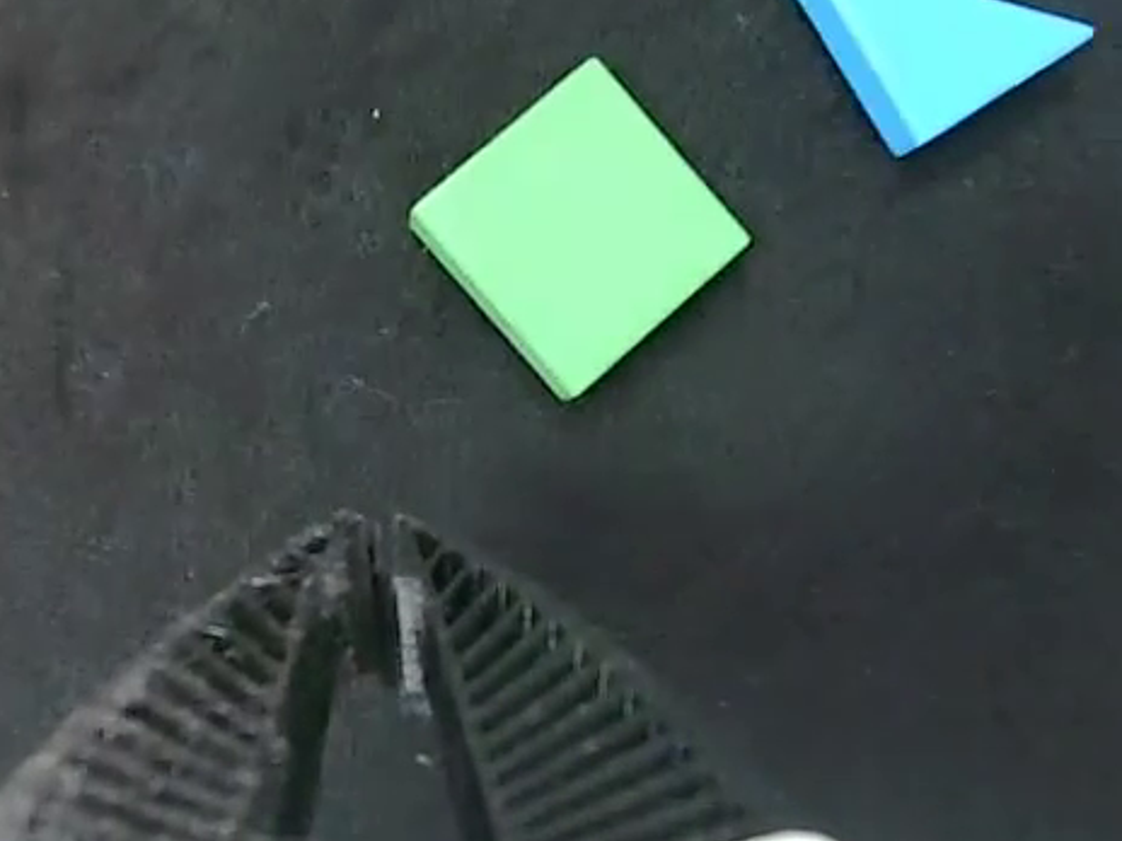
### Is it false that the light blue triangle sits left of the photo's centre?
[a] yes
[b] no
[a]

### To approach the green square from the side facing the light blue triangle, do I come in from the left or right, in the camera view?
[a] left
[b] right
[b]

